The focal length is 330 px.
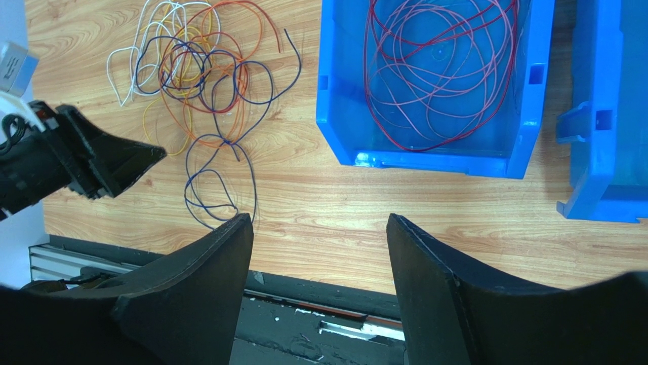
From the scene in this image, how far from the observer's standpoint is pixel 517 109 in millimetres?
224

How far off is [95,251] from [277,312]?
0.42m

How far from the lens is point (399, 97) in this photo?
334 millimetres

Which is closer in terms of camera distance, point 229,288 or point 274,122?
point 229,288

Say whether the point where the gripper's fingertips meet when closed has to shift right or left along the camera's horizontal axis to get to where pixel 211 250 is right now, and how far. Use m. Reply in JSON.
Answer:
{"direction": "left", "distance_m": 0.032}

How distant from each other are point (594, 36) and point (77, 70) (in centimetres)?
73.2

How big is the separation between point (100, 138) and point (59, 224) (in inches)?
18.59

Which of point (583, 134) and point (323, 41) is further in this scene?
point (323, 41)

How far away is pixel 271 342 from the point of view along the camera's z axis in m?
0.43

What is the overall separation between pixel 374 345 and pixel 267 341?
0.15 m

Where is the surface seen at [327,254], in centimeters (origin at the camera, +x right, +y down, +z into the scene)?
(0.9, 8.7, 39.0)

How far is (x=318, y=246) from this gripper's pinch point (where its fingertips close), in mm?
253

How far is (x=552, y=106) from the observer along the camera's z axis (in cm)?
28.0

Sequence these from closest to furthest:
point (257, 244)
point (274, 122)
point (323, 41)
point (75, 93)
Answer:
point (323, 41), point (274, 122), point (257, 244), point (75, 93)

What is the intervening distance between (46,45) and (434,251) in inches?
32.52

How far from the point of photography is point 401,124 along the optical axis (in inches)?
13.21

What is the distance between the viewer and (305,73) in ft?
1.26

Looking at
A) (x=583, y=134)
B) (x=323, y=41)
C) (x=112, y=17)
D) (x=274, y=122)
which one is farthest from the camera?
(x=112, y=17)

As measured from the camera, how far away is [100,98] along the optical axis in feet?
1.85

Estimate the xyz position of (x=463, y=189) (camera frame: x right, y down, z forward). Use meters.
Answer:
(0.140, 0.008, 0.317)

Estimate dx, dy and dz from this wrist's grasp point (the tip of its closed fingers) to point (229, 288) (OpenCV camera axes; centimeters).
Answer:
(-3.0, 1.9, -3.9)

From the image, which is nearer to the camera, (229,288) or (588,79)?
(229,288)

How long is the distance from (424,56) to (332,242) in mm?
224

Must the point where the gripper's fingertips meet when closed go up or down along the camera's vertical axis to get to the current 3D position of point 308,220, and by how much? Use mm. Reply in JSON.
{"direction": "down", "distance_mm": 31}

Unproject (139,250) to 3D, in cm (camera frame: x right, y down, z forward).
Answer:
(-30.8, 11.8, 55.4)

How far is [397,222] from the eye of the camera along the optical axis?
128mm

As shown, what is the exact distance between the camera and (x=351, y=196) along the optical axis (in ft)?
1.21
